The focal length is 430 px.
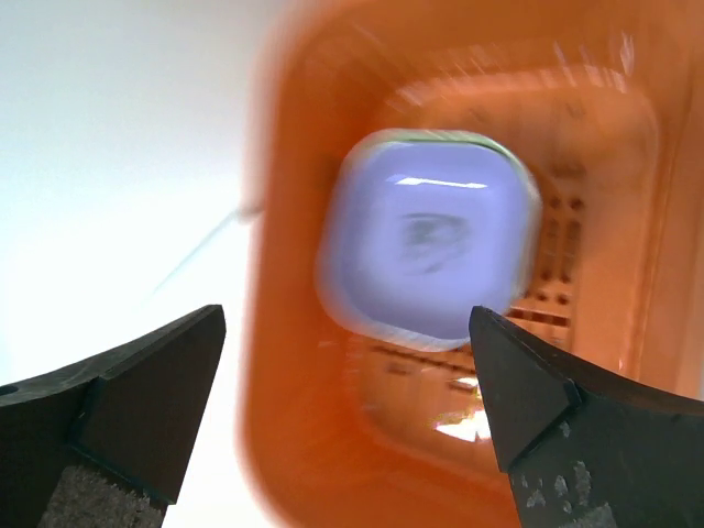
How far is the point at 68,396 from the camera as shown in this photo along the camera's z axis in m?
0.073

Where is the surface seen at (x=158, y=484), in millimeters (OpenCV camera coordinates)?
(-49, 54, 103)

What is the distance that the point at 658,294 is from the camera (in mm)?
313

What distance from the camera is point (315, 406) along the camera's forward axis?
39.7cm

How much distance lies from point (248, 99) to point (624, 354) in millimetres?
498

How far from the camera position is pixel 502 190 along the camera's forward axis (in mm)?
312

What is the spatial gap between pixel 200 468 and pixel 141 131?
50.6cm

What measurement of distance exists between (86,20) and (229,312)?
0.602 metres

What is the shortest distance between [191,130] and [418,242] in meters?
0.412

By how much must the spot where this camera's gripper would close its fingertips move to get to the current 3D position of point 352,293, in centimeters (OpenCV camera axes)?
(-0.2, 0.8, 20.9)

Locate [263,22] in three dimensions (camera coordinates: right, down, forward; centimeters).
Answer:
(-12.4, -30.0, 53.8)

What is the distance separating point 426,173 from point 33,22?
942 mm

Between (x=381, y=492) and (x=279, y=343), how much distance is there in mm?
148

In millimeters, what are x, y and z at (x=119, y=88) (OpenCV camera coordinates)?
(-392, -279, 691)

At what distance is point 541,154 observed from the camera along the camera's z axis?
0.355 metres

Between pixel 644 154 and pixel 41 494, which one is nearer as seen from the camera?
pixel 41 494

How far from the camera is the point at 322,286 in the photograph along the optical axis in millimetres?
386

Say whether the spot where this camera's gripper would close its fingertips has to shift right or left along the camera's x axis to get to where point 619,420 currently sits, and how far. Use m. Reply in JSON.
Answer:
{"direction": "right", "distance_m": 0.044}

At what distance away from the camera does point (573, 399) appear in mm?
77

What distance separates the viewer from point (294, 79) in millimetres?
324

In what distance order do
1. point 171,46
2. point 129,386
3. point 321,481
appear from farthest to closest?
point 171,46 → point 321,481 → point 129,386

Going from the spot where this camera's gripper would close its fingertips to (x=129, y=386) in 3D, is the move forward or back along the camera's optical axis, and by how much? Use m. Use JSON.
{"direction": "back", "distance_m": 0.059}

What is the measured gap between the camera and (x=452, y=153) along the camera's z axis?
32.4 cm

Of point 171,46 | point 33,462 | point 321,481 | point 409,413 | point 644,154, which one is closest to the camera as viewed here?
point 33,462

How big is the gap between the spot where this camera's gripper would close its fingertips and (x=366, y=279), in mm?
211

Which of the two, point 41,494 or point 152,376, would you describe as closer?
point 41,494

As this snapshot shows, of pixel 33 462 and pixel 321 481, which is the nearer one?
pixel 33 462
